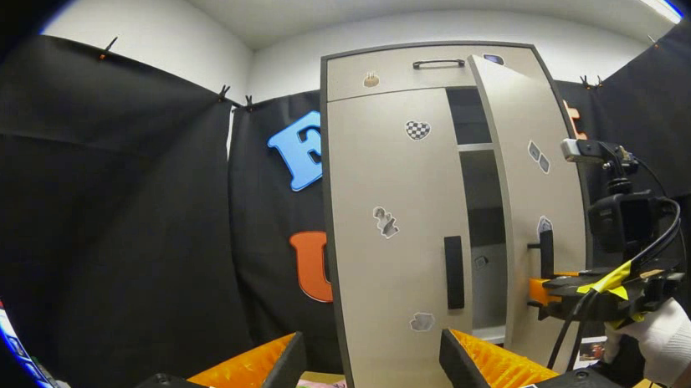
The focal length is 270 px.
What distance is the spot at pixel (574,193) from the camera at (centimeters)? Tell me briefly.
The spot at pixel (574,193) sits 36.5 centimetres from the camera.
From this vantage point, how far off is the cabinet near (389,250) (centimeters)? Tell me briefly.
The depth of the cabinet near (389,250) is 44.3 centimetres.
Out of the spot at pixel (432,67) and the spot at pixel (258,48), which is closer in? Answer in a sentence.
Between the spot at pixel (432,67) and the spot at pixel (258,48), the lens is nearest to the spot at pixel (432,67).
Ranking the spot at pixel (393,117) and the spot at pixel (350,38) by distance from the camera, which comes out farther? Answer in a sentence.
Of the spot at pixel (393,117) and the spot at pixel (350,38), the camera is farther from the spot at pixel (350,38).
From where this photo was taken, how far away is the spot at pixel (314,285) (centimeters)? Answer in a sentence.
The spot at pixel (314,285) lies at roughly 89.4 centimetres from the camera.
How far away does the spot at pixel (440,251) sit from the point where this was shot (centimeters)? Answer in a sentence.
From where the picture was taken, the spot at pixel (440,251) is about 42.3 centimetres away.
